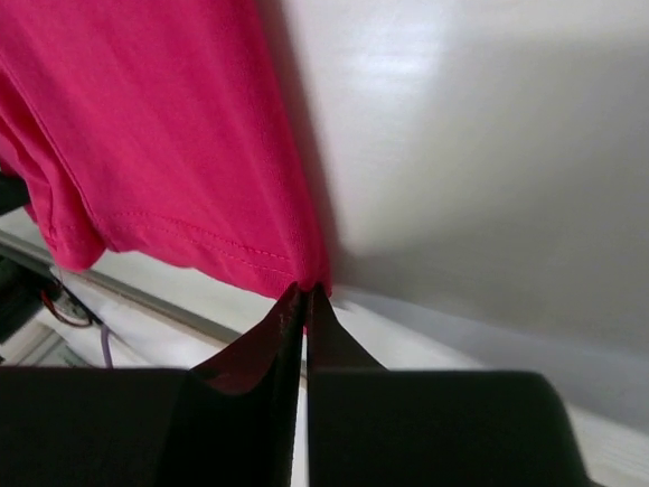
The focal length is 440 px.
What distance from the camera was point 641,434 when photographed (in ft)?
0.40

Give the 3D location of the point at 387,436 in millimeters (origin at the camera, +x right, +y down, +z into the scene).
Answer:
(4, 14, 31)

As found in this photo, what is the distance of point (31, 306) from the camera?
421 millimetres

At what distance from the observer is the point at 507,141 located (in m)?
0.08

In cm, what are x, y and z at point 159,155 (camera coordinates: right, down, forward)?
(-5.5, -3.0, 14.6)

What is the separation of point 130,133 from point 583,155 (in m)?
0.14

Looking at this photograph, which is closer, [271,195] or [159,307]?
[271,195]

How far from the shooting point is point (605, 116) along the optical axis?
0.07 m

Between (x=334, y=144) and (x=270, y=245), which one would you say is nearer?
(x=334, y=144)

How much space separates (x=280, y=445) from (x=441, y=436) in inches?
1.85

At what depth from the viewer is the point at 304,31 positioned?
8.5 centimetres

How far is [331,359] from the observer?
0.08 meters

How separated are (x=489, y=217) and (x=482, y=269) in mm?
18

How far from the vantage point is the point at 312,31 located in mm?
85

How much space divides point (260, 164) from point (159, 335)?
248 millimetres

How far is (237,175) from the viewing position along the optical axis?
12.9 centimetres

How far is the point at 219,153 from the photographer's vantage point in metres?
0.13

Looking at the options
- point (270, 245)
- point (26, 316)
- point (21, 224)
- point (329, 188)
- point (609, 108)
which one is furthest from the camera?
point (26, 316)

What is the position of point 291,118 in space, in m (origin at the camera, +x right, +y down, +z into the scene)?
(-0.008, -0.030, 0.104)

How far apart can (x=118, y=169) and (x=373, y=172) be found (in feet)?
0.38

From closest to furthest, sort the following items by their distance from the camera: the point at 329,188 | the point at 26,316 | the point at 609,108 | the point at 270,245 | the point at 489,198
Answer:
the point at 609,108, the point at 489,198, the point at 329,188, the point at 270,245, the point at 26,316

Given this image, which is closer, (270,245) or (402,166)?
(402,166)

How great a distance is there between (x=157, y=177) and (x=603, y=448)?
0.17 meters
